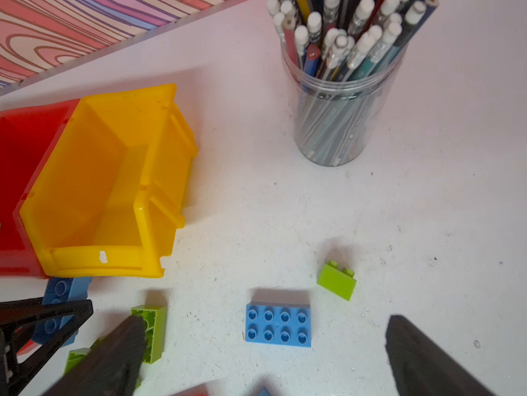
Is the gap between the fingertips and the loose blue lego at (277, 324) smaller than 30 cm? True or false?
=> True
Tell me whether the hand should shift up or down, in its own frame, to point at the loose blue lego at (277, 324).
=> Down
